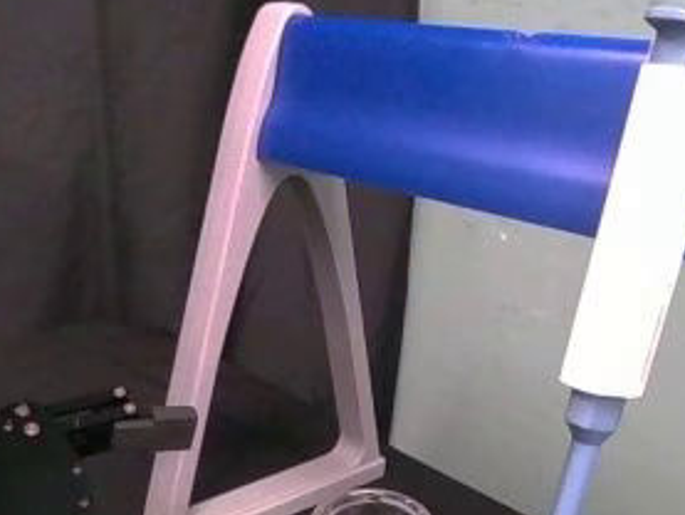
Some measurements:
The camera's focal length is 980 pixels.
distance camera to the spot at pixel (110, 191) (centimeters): 83.3
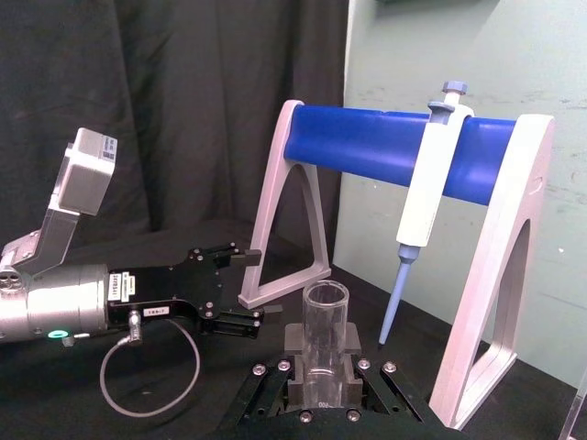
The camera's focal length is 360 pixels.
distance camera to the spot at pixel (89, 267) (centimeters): 31.0
